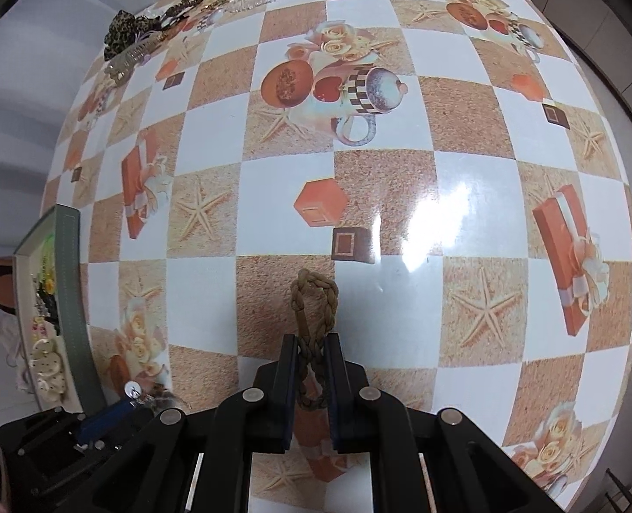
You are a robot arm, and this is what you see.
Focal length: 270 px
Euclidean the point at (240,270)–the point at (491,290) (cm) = 15.9
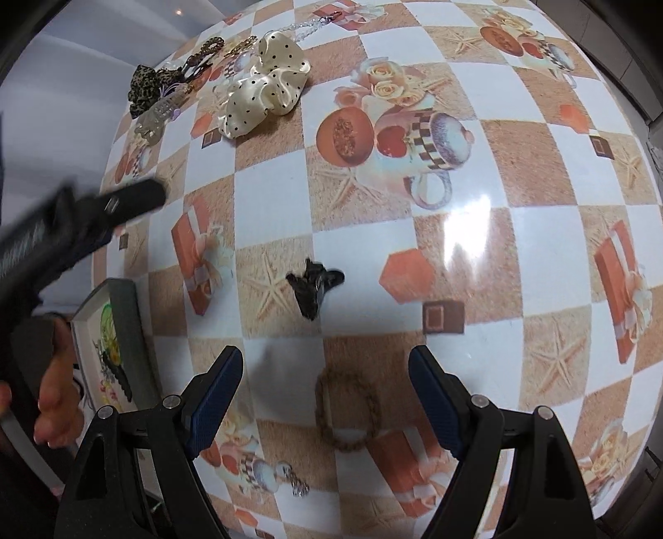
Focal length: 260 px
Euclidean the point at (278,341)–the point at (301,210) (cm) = 9.1
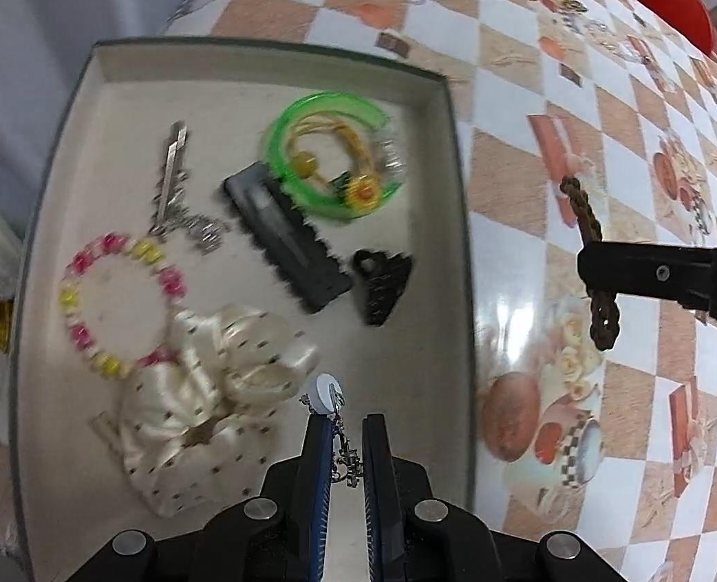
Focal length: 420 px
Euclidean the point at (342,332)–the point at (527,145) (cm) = 19.6
